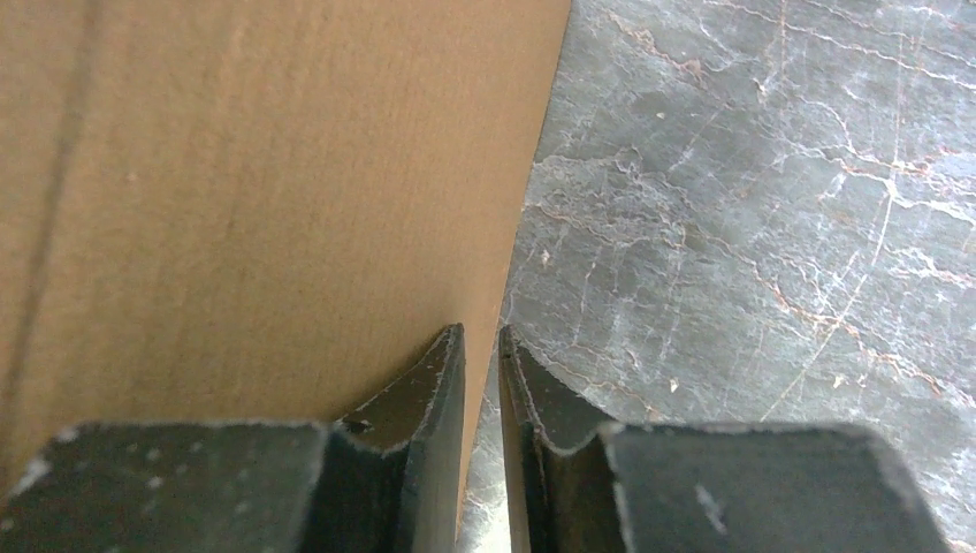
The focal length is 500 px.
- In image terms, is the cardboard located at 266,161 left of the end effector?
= Yes
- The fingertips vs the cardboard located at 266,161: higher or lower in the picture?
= Lower
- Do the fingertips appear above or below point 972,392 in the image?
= Above
